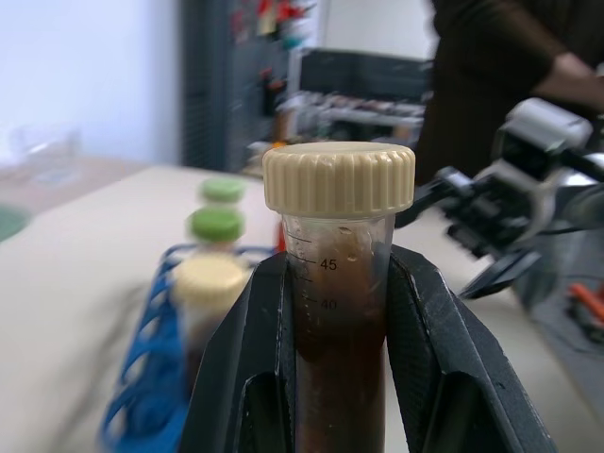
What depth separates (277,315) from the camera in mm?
68

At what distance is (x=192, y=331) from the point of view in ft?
0.569

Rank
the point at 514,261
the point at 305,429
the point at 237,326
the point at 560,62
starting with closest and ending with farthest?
the point at 237,326
the point at 305,429
the point at 514,261
the point at 560,62

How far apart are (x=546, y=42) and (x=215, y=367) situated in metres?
0.652

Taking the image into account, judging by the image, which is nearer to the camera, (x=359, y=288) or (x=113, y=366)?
(x=359, y=288)

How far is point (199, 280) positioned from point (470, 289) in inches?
7.74

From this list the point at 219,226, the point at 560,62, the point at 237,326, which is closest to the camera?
the point at 237,326

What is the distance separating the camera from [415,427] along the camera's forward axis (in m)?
0.064

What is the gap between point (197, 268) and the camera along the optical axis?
0.576 ft

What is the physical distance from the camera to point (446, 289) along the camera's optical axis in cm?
7.3

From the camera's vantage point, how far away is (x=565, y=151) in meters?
0.252

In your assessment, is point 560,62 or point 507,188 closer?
point 507,188

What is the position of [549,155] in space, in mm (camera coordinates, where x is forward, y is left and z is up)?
(254, -172, 50)

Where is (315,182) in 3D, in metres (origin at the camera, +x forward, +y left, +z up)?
(0.071, -0.003, 0.009)

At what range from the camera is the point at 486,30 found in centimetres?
54.3

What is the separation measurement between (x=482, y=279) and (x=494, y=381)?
0.771 feet

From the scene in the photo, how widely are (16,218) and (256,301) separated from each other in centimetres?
53.3

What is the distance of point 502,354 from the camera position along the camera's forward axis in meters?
0.061

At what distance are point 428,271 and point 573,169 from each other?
0.808 ft

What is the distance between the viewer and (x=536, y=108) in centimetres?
26.3

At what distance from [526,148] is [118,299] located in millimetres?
355

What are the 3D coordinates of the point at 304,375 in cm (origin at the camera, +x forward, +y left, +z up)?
(8.8, -0.1, -3.5)

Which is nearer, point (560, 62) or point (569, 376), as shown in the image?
point (569, 376)
